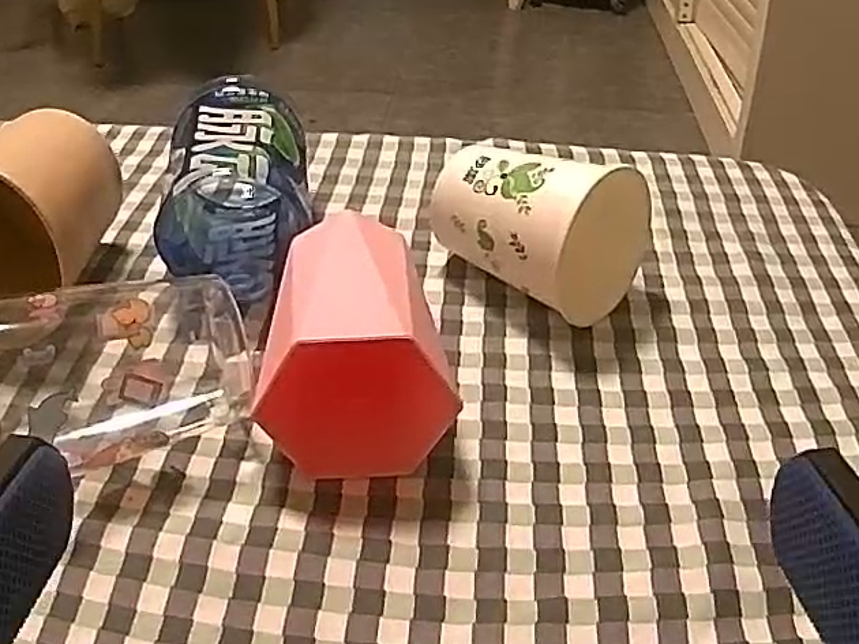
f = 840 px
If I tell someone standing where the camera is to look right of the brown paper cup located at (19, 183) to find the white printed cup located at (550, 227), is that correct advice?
Yes
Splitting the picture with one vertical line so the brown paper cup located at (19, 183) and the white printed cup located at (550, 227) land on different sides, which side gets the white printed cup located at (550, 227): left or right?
Right
